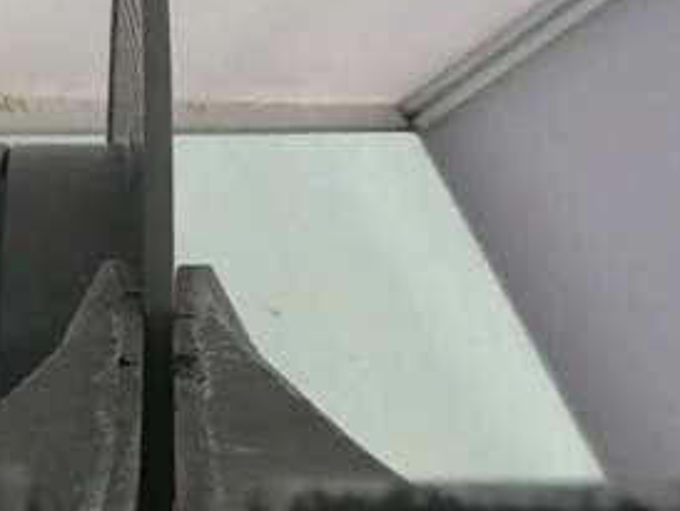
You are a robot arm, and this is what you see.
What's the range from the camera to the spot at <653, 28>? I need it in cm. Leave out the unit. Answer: 90.2
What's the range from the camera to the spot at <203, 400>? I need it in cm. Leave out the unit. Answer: 9.4
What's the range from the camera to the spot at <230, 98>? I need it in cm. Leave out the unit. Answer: 75.4
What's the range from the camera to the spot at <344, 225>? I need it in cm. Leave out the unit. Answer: 78.4
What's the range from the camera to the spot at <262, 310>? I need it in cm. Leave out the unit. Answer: 66.4
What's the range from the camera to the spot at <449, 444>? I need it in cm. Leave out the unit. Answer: 74.7
